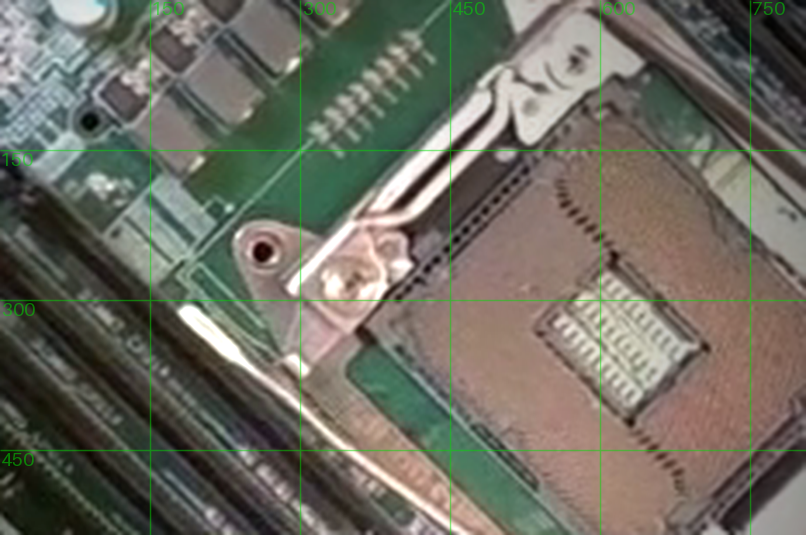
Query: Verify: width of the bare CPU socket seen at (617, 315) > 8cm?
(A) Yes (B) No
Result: (B) No
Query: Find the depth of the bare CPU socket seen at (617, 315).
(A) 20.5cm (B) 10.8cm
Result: (A) 20.5cm
